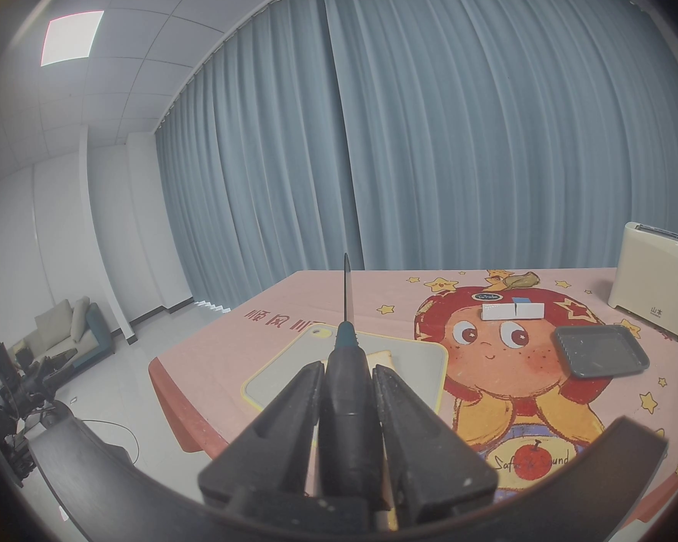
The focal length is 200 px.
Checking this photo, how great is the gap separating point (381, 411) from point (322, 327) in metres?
0.324

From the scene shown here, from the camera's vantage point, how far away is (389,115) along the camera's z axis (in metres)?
0.823

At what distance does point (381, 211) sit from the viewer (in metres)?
1.049

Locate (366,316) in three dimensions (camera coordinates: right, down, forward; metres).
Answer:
(0.056, 0.092, 0.395)

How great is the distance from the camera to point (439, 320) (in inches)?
13.03

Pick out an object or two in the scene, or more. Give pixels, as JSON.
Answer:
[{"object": "dark plate", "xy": [599, 349]}]

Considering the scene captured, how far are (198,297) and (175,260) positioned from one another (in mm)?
694

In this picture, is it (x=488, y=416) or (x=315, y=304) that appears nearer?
(x=488, y=416)

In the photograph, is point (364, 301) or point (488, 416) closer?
point (488, 416)

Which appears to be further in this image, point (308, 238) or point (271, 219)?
point (271, 219)

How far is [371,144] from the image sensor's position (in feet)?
3.088

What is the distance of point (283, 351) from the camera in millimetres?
330

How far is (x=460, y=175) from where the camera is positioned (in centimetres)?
79.8

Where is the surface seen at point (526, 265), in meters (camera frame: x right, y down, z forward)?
(0.949, -0.021, 0.771)

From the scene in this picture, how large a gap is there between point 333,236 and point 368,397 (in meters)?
1.186

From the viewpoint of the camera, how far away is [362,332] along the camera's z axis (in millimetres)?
344

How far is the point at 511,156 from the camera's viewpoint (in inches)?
24.88

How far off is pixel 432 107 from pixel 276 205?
1166 millimetres
